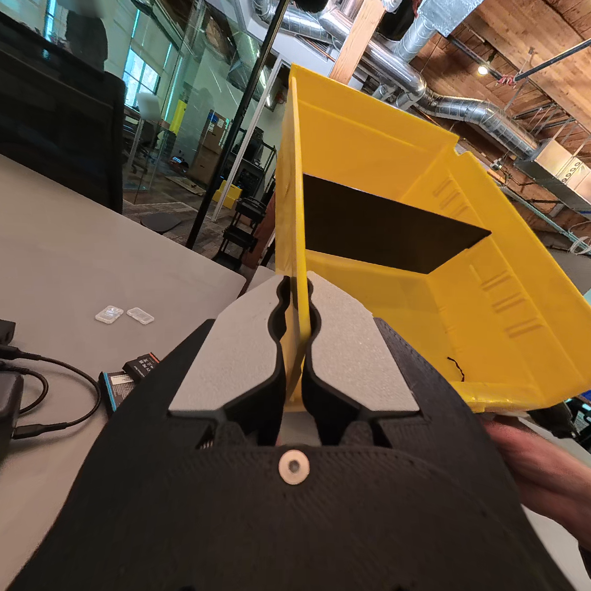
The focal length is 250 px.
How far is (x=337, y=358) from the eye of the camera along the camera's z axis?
7.7cm

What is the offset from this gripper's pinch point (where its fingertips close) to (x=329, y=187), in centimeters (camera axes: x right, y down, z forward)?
(2.6, -7.2, 4.8)

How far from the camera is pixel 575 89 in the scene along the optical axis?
2.44 m

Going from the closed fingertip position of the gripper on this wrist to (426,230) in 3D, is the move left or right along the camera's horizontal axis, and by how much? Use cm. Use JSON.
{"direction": "right", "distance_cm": 12.0}

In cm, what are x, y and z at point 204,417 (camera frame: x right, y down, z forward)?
(-2.3, 3.1, 6.2)

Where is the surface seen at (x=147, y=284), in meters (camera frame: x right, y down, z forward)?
(-0.286, -0.021, 0.481)

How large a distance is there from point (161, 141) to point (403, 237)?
5.10 meters

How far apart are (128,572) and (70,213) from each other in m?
0.75

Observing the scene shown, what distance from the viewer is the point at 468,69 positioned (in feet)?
10.68

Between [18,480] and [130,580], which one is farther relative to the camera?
[18,480]

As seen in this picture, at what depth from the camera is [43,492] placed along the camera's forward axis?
18.8 centimetres

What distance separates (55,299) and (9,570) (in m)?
0.29

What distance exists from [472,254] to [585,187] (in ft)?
14.62

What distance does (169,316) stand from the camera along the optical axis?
43.2cm

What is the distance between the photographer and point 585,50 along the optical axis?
232.7 cm

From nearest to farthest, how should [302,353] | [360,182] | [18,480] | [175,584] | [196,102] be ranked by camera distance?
[175,584], [302,353], [18,480], [360,182], [196,102]

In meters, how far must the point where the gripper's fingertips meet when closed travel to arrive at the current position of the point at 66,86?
0.84

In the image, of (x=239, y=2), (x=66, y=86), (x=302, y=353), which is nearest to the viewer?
(x=302, y=353)

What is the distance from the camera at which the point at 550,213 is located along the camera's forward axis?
479.5 centimetres

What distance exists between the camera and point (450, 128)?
3519mm

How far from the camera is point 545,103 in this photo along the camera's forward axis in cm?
310.4

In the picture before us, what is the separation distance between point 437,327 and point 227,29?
525.6cm

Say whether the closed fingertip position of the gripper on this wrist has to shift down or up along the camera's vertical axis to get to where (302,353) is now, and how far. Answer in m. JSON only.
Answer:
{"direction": "down", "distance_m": 0.036}

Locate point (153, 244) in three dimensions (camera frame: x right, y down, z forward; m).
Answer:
(-0.366, -0.132, 0.641)

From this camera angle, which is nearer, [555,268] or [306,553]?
[306,553]

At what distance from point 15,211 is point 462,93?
194.00 inches

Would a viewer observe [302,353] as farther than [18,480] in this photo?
No
